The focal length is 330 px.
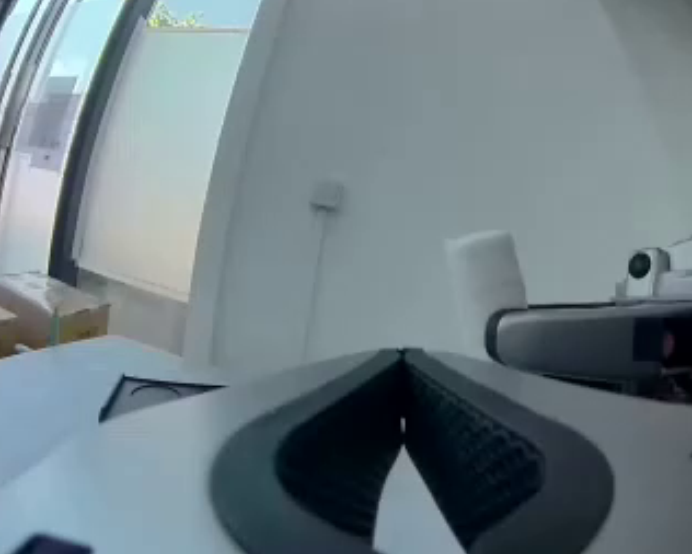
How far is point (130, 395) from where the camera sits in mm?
525

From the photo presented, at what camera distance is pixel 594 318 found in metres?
0.122

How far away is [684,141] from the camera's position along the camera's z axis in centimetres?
78.1

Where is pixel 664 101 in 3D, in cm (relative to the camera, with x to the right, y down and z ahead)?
(118.3, -58.5, 77.1)

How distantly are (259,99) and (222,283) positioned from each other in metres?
0.594

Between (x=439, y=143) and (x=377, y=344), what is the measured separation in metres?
0.634

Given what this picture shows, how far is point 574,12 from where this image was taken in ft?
2.530

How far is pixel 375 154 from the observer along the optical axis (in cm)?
93.2

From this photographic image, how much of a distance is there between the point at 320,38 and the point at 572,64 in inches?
34.96

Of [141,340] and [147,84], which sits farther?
[141,340]

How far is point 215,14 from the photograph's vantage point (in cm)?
127.2

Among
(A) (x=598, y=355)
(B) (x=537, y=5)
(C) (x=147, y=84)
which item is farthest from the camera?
(C) (x=147, y=84)

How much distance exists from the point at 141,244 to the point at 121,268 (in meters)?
0.172

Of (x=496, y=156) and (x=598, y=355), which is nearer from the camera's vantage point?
(x=598, y=355)

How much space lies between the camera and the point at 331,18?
892 mm

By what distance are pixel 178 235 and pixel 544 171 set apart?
1.466m

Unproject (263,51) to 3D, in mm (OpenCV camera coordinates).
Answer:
(-296, -724, 921)

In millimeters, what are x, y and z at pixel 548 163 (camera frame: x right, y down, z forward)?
(633, -334, 869)

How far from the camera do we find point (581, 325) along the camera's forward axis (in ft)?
0.405

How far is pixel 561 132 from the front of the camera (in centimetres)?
84.9

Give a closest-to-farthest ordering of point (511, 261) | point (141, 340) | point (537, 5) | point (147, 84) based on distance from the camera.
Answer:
1. point (511, 261)
2. point (537, 5)
3. point (147, 84)
4. point (141, 340)

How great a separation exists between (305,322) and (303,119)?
2.044ft

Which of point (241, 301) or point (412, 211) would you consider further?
point (241, 301)
